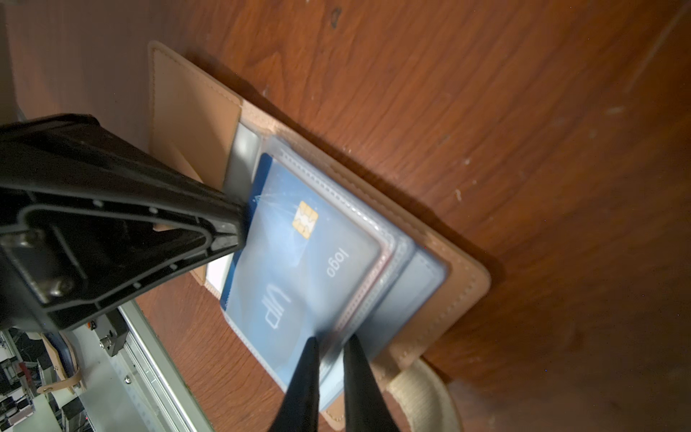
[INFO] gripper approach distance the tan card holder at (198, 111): 6 centimetres
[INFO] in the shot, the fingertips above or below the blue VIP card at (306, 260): Below
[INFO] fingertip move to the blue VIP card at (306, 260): Left: 1 centimetre, up: 3 centimetres and forward: 1 centimetre
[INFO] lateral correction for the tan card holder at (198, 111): Left: 6 centimetres
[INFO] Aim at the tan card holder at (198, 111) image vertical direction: Up
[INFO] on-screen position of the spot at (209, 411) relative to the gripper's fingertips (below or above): Below
